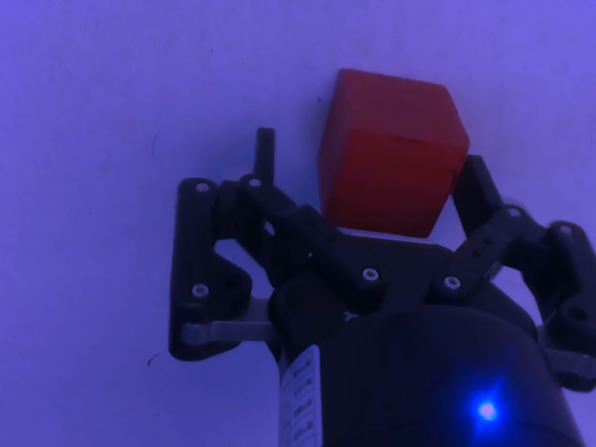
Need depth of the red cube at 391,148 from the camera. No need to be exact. 210 mm
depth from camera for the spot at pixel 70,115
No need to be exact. 260 mm
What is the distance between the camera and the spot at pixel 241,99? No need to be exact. 256 mm
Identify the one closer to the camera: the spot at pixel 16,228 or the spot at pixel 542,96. the spot at pixel 542,96
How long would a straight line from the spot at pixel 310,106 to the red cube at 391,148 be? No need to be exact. 63 mm
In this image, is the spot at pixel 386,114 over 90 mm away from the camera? yes
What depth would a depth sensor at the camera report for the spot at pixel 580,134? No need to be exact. 271 mm
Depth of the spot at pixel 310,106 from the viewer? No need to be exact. 259 mm
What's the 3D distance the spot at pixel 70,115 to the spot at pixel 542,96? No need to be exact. 214 mm
